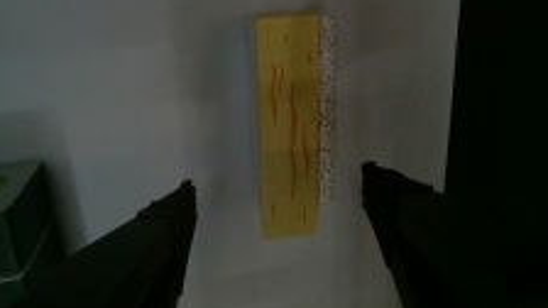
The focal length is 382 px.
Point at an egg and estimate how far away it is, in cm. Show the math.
Pixel: (292, 121)
Edges: (261, 126), (319, 124)
Size in pixels = √((319 − 261)² + (126 − 124)²) = 58 px
Physical size ≈ 2.6 cm
Depth = focal length × physical size ÷ size in pixels = 382 × 2.6 ÷ 58 = 17.1 cm
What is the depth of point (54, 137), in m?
0.17
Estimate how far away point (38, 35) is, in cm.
16.0
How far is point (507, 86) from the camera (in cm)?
21.4
